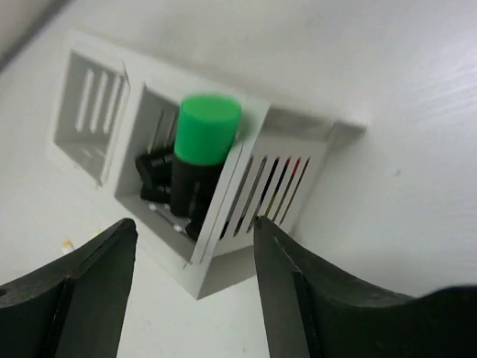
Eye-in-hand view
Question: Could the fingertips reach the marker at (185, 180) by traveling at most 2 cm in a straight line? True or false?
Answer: False.

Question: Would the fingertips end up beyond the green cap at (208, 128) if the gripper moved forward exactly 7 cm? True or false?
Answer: True.

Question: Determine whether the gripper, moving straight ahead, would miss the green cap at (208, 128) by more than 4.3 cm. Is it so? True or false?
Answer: False.

